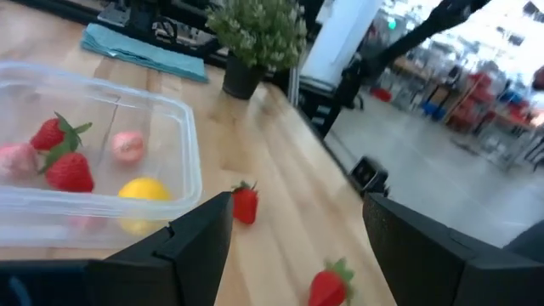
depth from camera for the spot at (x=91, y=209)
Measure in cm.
16.8 centimetres
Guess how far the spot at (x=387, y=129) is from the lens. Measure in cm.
360.1 centimetres
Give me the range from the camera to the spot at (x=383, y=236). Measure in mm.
90 millimetres
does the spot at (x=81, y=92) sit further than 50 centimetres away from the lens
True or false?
false
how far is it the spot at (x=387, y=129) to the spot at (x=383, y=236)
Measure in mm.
3814 millimetres
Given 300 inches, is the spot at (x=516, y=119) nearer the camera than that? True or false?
true
